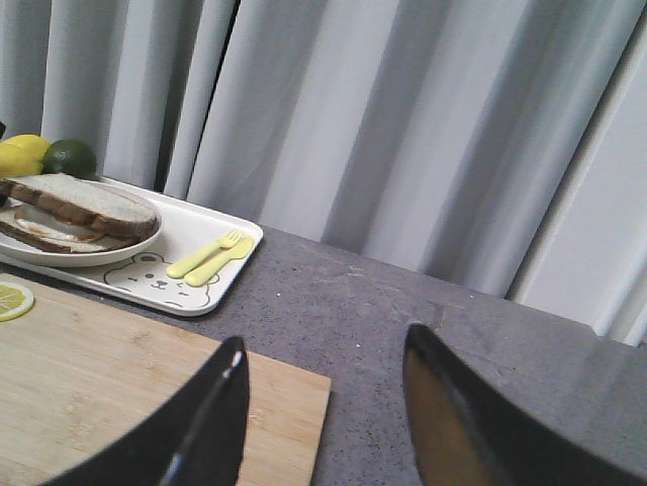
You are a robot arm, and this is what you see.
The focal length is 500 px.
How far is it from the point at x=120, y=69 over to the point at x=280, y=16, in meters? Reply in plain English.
Straight-line distance, the point at x=120, y=69 to the point at x=280, y=16: 0.252 m.
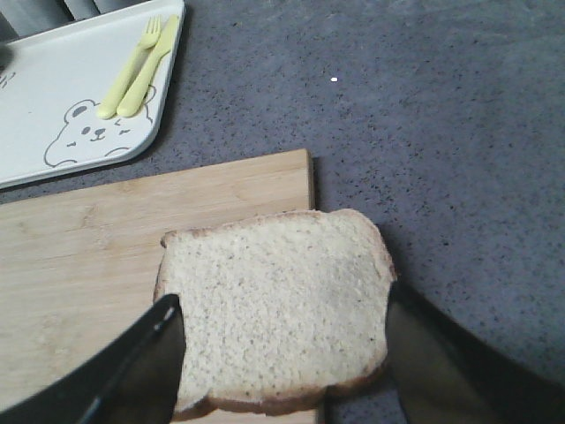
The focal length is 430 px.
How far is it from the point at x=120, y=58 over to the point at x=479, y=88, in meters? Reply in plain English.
Straight-line distance, the point at x=120, y=58 to the point at x=479, y=88: 0.379 m.
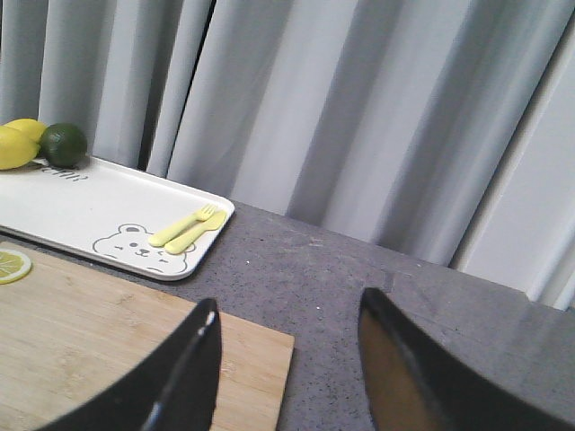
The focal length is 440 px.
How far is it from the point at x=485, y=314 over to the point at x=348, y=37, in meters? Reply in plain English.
Straight-line distance, the point at x=485, y=314 to the point at x=348, y=37: 0.458 m.
